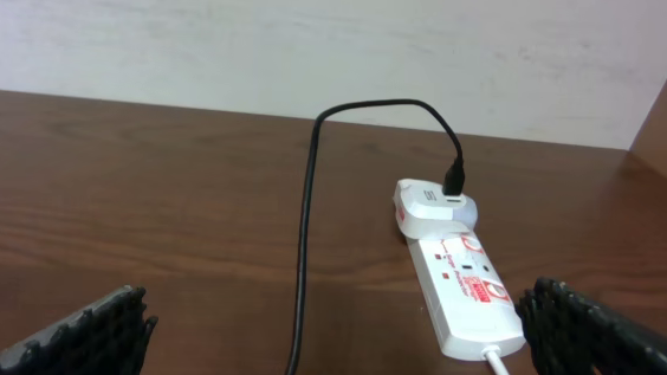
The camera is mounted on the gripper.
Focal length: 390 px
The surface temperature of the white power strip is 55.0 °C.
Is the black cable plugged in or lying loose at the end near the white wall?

It is plugged in at that end.

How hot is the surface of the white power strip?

Its surface temperature is 55.0 °C.

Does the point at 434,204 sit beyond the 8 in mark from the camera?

Yes.

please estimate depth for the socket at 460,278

12.3 in.

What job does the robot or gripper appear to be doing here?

It seems to be plugging in or unplugging a cable at a power strip.

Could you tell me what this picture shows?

A white power strip with a black cable plugged into its far end lies on a dark brown wooden surface in front of a white wall, with black gripper fingers at the lower corners.

